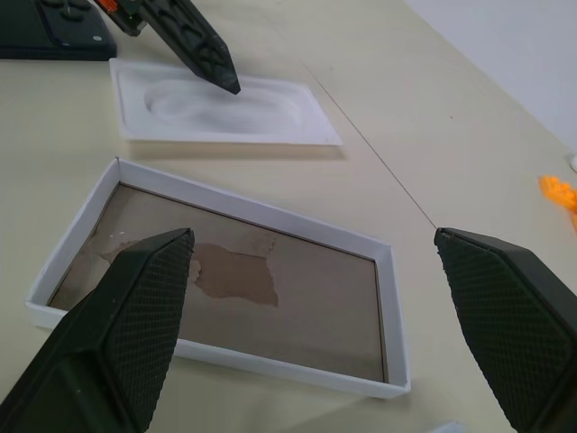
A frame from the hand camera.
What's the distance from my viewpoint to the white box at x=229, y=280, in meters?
From the viewpoint of this photo, the white box at x=229, y=280 is 0.196 m away.
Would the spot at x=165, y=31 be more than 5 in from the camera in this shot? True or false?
True
